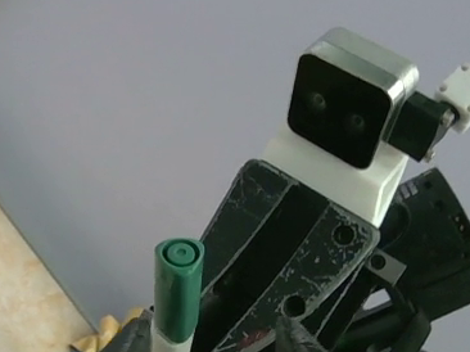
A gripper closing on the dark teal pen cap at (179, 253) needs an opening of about 0.5 in.
